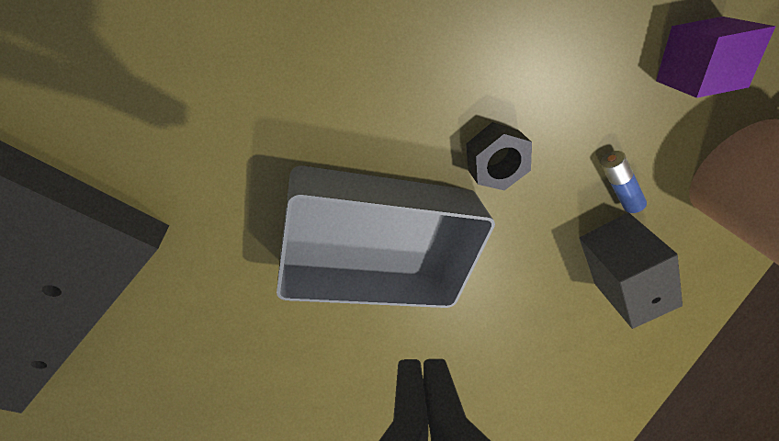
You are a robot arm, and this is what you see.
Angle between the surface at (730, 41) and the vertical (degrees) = 90
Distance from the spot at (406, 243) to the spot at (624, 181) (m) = 0.144
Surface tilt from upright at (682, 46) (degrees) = 0
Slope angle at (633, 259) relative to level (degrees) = 90
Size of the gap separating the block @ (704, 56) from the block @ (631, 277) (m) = 0.097
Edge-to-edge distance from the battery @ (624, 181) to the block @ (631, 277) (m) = 0.011
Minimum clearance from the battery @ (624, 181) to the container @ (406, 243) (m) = 0.080
